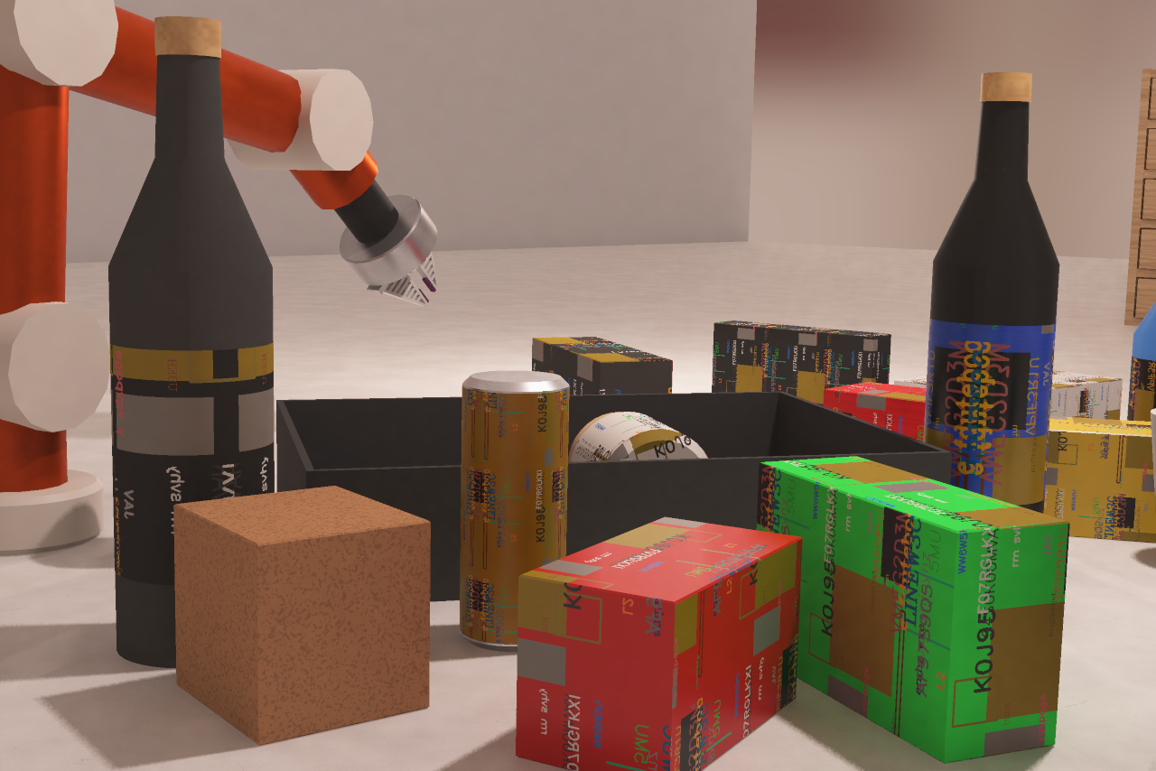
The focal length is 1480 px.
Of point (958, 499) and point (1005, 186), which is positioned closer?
point (958, 499)

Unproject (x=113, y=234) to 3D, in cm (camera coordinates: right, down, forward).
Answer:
(-121.9, -39.7, 388.2)

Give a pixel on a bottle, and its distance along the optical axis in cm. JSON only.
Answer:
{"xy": [184, 341], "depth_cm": 67.3}

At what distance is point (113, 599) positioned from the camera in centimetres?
80.3

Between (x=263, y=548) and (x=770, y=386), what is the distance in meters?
0.98

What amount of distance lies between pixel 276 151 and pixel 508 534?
53.9 cm

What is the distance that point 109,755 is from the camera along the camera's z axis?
58.9cm

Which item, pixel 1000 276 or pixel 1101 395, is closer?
pixel 1000 276

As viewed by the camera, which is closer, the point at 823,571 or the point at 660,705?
the point at 660,705

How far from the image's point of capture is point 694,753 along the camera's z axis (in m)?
0.58

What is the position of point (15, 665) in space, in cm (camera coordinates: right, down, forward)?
(-26.3, 13.1, 69.3)

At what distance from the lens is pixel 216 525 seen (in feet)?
2.04

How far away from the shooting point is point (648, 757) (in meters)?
0.56

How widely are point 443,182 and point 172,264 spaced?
165.79 inches

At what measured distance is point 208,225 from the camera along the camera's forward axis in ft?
2.23

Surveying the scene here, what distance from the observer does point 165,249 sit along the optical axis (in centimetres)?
67.1

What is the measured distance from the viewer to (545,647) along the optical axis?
1.909ft

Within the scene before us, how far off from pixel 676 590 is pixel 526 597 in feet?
0.20
